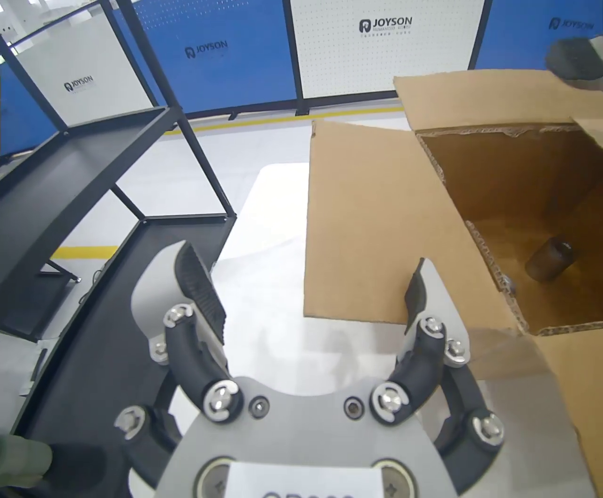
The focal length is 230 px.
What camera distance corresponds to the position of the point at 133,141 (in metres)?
0.390

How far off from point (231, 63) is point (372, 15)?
46.86 inches

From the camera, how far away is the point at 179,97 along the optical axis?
204.5cm

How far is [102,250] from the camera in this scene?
1.299 meters

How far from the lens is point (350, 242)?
0.471ft

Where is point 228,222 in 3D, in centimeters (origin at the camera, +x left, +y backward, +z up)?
(26.1, -74.4, 9.0)

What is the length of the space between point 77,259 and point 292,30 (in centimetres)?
222.1

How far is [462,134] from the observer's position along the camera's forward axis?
9.79 inches

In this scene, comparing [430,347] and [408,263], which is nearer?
[430,347]

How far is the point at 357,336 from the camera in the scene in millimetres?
284

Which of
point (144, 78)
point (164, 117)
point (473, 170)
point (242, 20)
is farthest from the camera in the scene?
point (144, 78)

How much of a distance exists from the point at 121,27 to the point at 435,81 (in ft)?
8.580

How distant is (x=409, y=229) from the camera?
0.514ft

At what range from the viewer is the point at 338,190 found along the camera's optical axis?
0.177 metres

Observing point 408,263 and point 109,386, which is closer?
point 408,263

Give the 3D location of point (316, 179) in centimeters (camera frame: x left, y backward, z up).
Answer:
(-0.8, -18.4, 5.7)

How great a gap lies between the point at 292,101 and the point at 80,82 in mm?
1981

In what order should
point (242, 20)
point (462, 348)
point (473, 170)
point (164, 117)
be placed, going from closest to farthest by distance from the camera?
point (462, 348), point (473, 170), point (164, 117), point (242, 20)

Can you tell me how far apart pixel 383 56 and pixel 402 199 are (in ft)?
7.493

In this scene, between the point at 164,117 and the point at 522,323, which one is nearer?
the point at 522,323

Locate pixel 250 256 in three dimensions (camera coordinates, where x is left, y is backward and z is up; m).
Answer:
(0.095, -0.381, -0.012)

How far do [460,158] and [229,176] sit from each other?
1.623m

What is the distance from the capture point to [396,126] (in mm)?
1747
